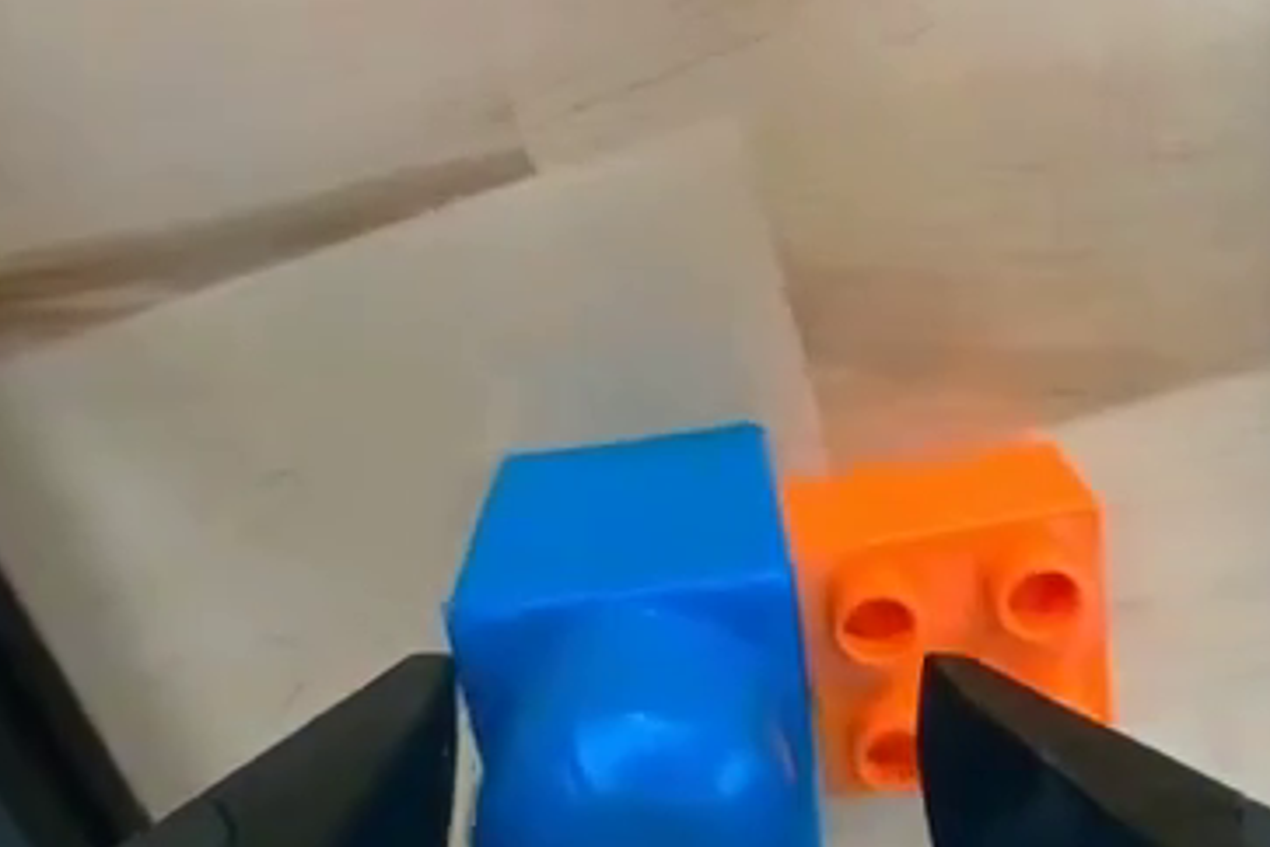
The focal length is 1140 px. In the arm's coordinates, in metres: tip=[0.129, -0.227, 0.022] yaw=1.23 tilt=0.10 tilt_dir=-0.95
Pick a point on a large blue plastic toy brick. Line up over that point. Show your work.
Large blue plastic toy brick: at (624, 610)
Where the gripper would land: (699, 712)
Offset right in the image: about -0.006 m
Offset up in the image: about 0.018 m
Image right, in the arm's axes = (cos(yaw), sin(yaw)) = (cos(1.23), sin(1.23)) = (0.334, 0.942)
Image up, in the arm's axes = (-sin(yaw), cos(yaw)) = (-0.942, 0.334)
Move = offset right * image right + offset up * image up = -0.006 * (0.334, 0.942) + 0.018 * (-0.942, 0.334) = (-0.019, 0.000) m
New position = tip + move = (0.129, -0.227) + (-0.019, 0.000) = (0.110, -0.227) m
Distance to move = sqrt((-0.019)^2 + 0.000^2) = 0.019 m
Lined up before moving (within 0.02 m)? 0.019 < 0.02, so yes
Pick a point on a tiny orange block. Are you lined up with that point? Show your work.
Tiny orange block: at (942, 544)
Where the gripper would land: (699, 712)
Offset right in the image: about 0.025 m
Offset up in the image: about 0.012 m
Image right, in the arm's axes = (cos(yaw), sin(yaw)) = (cos(1.23), sin(1.23)) = (0.334, 0.942)
Image up, in the arm's axes = (-sin(yaw), cos(yaw)) = (-0.942, 0.334)
Move = offset right * image right + offset up * image up = 0.025 * (0.334, 0.942) + 0.012 * (-0.942, 0.334) = (-0.003, 0.028) m
New position = tip + move = (0.129, -0.227) + (-0.003, 0.028) = (0.126, -0.199) m
Distance to move = sqrt((-0.003)^2 + 0.028^2) = 0.028 m
Lined up (within 0.02 m)? 0.028 >= 0.02, so no
